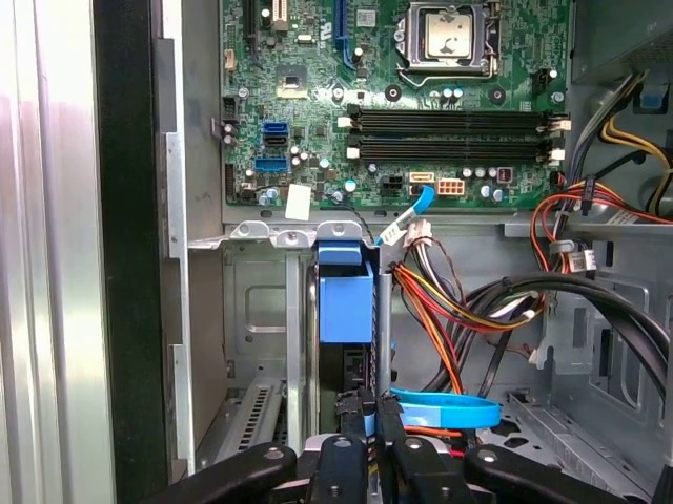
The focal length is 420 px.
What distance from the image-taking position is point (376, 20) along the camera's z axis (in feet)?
0.952

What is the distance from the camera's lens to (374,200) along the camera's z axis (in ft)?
0.984

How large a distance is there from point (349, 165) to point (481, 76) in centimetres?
11.3

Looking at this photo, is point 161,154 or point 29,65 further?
point 29,65

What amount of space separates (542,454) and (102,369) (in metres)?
0.319

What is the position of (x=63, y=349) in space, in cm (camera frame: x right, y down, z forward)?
(-21.4, 7.2, 32.2)

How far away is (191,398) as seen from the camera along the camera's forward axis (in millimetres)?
156

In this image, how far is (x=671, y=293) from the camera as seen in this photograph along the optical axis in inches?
8.14

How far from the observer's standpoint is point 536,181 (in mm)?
303

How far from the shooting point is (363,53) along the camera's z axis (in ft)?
0.954

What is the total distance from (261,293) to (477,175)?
0.180 meters

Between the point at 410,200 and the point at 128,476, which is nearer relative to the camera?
the point at 128,476

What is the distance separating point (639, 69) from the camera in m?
0.277

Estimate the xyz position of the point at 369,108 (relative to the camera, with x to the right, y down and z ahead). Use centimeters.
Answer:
(2.4, -10.5, 29.4)

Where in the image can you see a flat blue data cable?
[443,407]

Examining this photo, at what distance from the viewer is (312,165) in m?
0.295

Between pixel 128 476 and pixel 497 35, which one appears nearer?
pixel 128 476

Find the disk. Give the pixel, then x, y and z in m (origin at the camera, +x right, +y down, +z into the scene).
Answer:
[345, 306], at (0.004, 0.019, 0.164)

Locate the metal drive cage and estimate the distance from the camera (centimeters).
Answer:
(258, 314), 31.9 centimeters

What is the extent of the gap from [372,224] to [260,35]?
0.154m
